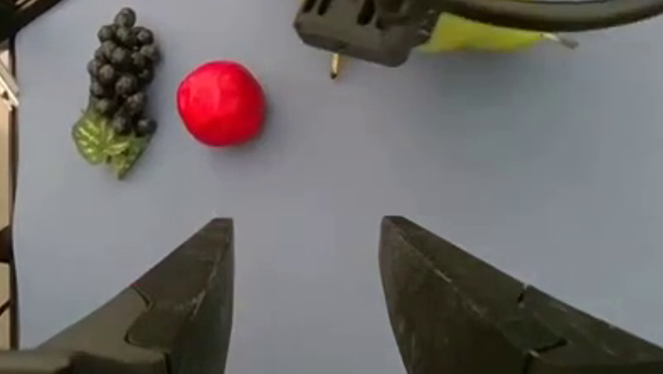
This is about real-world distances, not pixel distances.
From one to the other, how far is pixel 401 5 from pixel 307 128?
19.1 cm

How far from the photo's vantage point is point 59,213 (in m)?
0.492

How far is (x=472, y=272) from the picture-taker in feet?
0.273

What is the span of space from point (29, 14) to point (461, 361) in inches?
26.35

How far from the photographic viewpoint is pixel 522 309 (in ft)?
0.234

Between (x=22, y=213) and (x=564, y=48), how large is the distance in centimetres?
49.4

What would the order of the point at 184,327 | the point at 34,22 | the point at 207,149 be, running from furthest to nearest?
the point at 34,22
the point at 207,149
the point at 184,327

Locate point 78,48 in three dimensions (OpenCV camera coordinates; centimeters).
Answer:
(-27.2, -14.9, 54.5)

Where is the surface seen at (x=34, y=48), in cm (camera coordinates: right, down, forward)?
(-34.3, -16.0, 57.7)

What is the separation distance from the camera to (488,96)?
0.367m

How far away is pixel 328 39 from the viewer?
0.238 m

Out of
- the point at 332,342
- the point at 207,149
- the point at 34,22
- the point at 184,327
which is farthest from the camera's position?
the point at 34,22

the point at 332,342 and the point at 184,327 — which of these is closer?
the point at 184,327

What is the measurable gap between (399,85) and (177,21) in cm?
23.5

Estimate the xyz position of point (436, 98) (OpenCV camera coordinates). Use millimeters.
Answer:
(70, -61, 380)

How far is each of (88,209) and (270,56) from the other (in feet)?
0.720

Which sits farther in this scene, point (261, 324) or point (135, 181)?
point (135, 181)

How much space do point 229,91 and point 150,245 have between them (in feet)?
0.492

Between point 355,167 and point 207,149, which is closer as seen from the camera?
point 355,167

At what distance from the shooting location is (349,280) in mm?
371

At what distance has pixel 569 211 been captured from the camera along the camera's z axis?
33.3cm

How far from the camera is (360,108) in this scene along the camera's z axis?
1.309 ft

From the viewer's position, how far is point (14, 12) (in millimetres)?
582
